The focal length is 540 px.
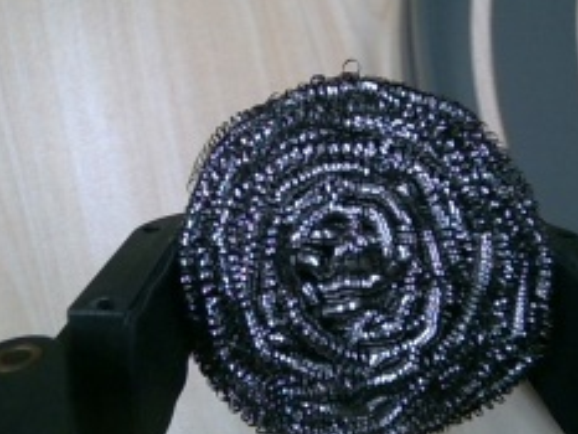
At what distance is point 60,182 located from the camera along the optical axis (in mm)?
209

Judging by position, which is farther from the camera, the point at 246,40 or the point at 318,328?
the point at 246,40

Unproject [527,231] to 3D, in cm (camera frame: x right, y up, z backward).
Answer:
(2.9, -0.2, -6.4)

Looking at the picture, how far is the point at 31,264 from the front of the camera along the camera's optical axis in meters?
0.206

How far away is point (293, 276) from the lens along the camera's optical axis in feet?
0.212

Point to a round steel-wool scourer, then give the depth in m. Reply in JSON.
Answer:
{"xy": [365, 266], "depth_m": 0.063}

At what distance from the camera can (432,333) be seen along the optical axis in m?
0.062

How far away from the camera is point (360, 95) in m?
0.068

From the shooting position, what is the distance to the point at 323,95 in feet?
0.227

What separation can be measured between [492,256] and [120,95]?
18.1cm

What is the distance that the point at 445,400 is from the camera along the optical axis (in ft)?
0.211

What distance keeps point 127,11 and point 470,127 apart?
0.186 m

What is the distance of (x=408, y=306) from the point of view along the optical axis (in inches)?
2.46

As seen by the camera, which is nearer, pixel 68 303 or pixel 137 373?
pixel 137 373

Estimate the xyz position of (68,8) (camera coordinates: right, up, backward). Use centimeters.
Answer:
(-8.9, 8.4, -21.6)

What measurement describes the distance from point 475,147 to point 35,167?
0.189 metres
